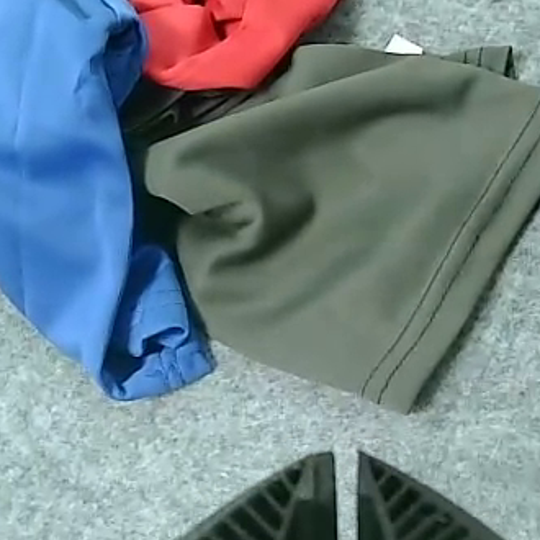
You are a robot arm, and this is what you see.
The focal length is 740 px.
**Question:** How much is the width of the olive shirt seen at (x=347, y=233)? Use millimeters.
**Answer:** 135 mm.

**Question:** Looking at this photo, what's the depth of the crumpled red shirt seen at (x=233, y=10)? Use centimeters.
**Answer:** 30.3 cm.

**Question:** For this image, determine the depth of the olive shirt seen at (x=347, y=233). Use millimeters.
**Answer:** 293 mm.

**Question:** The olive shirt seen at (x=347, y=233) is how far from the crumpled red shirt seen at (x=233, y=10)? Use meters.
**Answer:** 0.104 m.

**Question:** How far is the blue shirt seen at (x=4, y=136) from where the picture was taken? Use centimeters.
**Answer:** 27.7 cm.

